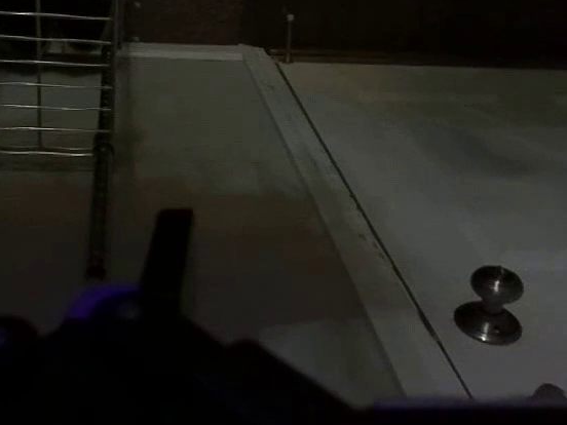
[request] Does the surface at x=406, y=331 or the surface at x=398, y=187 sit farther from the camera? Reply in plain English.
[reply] The more distant is the surface at x=398, y=187.
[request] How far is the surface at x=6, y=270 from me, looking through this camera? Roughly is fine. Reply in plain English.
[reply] Estimated at 79 cm.
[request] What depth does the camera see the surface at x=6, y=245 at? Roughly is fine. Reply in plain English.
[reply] Depth: 83 cm.
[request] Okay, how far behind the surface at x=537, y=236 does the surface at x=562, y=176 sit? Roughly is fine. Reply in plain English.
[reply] Around 17 cm, I think.
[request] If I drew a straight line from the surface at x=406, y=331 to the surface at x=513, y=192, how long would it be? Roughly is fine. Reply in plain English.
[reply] About 40 cm, straight-line.
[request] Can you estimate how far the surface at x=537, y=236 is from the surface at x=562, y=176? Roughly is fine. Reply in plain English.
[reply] My estimate is 22 cm.
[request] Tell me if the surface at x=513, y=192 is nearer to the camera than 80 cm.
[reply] no
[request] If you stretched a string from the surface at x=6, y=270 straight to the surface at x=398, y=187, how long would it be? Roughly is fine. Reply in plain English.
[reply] 54 cm
